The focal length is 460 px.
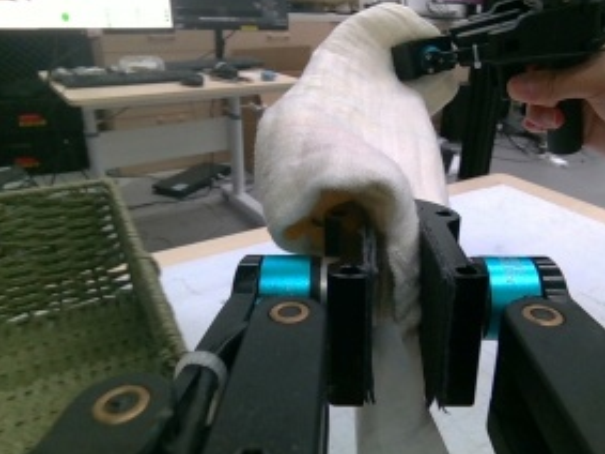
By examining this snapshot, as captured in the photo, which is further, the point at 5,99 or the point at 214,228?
the point at 5,99

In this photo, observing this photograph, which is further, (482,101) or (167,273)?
(482,101)

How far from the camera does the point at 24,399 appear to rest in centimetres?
34.1

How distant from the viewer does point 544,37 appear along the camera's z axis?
260 mm

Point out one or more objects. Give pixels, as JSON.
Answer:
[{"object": "cloth", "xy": [360, 163]}]

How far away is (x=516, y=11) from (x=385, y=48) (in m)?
0.090

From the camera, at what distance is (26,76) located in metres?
2.590

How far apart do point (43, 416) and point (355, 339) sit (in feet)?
1.069

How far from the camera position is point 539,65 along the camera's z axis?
0.900 ft

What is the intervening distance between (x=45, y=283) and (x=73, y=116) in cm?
240.3

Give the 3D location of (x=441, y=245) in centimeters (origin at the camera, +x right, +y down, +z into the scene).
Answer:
(2.7, 0.4, 8.8)

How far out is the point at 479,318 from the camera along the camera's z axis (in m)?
0.077

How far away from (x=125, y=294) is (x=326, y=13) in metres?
2.741

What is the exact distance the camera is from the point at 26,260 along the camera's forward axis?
0.395 meters

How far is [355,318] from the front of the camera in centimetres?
8.0

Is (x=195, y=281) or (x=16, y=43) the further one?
(x=16, y=43)

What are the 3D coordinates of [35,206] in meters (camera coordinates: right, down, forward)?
(-0.211, -0.016, 0.383)

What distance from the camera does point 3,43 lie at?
2.520m
